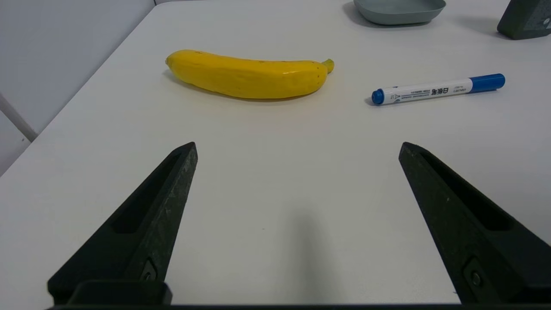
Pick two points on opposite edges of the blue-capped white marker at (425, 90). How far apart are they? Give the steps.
Real size ≈ 14.7 cm
Opposite edges: (370, 98), (505, 80)
Size in pixels = sqrt((505 - 370)^2 + (98 - 80)^2) = 136 px
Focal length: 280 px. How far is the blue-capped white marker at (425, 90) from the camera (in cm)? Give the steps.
Depth = focal length * real size / size in pixels = 280 * 14.7 / 136 = 30.3 cm
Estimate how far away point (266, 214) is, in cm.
20.0
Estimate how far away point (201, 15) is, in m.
0.496
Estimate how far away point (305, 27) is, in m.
0.438
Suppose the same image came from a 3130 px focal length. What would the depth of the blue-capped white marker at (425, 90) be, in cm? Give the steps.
Depth = focal length * real size / size in pixels = 3130 * 14.7 / 136 = 338.3 cm
